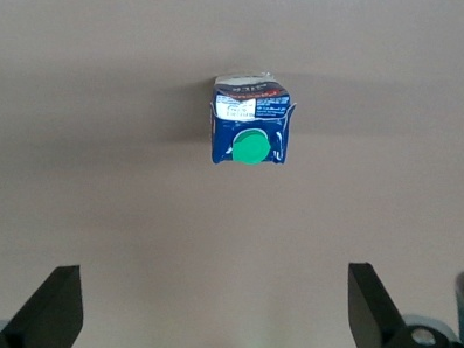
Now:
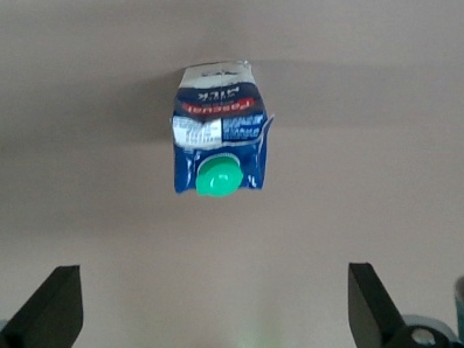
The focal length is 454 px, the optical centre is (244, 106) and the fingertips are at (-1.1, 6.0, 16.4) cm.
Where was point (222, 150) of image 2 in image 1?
[254, 124]
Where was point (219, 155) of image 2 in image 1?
[251, 129]
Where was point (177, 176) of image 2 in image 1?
[214, 148]
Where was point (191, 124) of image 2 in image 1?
[231, 101]
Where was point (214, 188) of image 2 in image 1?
[246, 156]
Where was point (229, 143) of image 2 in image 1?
[261, 118]
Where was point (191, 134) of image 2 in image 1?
[230, 109]
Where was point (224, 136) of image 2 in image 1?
[257, 112]
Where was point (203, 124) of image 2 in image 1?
[241, 101]
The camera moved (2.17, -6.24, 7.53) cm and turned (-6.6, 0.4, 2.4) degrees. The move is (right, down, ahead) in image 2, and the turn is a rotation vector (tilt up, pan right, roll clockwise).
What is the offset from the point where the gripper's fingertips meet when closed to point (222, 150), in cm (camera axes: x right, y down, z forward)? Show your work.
In image 1: (254, 124)
Lens distortion: small
Without the rotation = (254, 124) rotated by (6.6, -0.4, -2.4) degrees = (250, 71)
Disparity in y = 71 - 150 = -79 px
Pixels from centre = 71 - 106 = -35 px
Depth = (focal length × move down - pixels from centre × move ahead) / disparity = (454 × (-6.24) - (-35) × 7.53) / (-79) = (-2832.96 - (-263.55)) / (-79) = -2569.41 / (-79) = 32.5 cm
Right of the camera = (x - centre x) × depth / focal length = (222 - 244) × 32.5 / 454 = -1.6 cm
Down from the camera = (y - centre y) × depth / focal length = (150 - 106) × 32.5 / 454 = 3.1 cm
From the fingertips = (right, down, depth) - fingertips = (-1.6, 3.1, 32.5) - (-1.1, 6.0, 16.4) = (-0.5, -2.9, 16.1) cm
Would closing now pinch that exact spot? no
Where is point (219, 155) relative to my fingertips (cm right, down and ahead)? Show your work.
In image 1: (251, 129)
Lens distortion: small
Without the rotation = (251, 129) rotated by (6.6, -0.4, -2.4) degrees = (248, 76)
Disparity in y = 76 - 155 = -79 px
Pixels from centre = 76 - 106 = -30 px
Depth = (focal length × move down - pixels from centre × move ahead) / disparity = (454 × (-6.24) - (-30) × 7.53) / (-79) = (-2832.96 - (-225.9)) / (-79) = -2607.06 / (-79) = 33.0 cm
Right of the camera = (x - centre x) × depth / focal length = (219 - 244) × 33.0 / 454 = -1.8 cm
Down from the camera = (y - centre y) × depth / focal length = (155 - 106) × 33.0 / 454 = 3.6 cm
From the fingertips = (right, down, depth) - fingertips = (-1.8, 3.6, 33.0) - (-1.1, 6.0, 16.4) = (-0.7, -2.4, 16.6) cm
Would closing now pinch that exact spot? no
